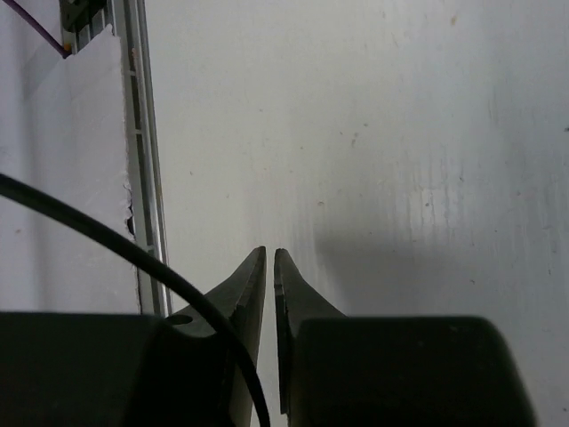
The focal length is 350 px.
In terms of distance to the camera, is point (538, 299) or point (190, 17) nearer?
point (538, 299)

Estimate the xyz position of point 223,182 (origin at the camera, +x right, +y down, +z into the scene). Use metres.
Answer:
(-0.037, -0.022, 0.208)

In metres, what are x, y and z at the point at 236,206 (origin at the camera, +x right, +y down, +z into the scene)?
(-0.028, -0.007, 0.202)

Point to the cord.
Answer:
[107, 236]

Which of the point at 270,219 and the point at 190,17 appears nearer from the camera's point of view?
the point at 270,219

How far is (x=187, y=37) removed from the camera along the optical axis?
0.224m

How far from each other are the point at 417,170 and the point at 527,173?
36 mm

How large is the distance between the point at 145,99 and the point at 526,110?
243 mm

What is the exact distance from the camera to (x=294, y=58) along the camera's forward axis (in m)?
0.170

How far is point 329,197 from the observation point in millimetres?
162

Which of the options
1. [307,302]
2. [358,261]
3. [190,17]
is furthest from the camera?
[190,17]

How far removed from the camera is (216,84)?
20.8cm

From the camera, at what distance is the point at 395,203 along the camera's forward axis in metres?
0.142

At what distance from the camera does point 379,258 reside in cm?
14.8

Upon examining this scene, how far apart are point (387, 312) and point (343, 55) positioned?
11.3cm

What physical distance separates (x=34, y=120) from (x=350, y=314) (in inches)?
18.15

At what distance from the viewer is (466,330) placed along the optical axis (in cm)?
3.4

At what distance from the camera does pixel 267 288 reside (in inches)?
7.44
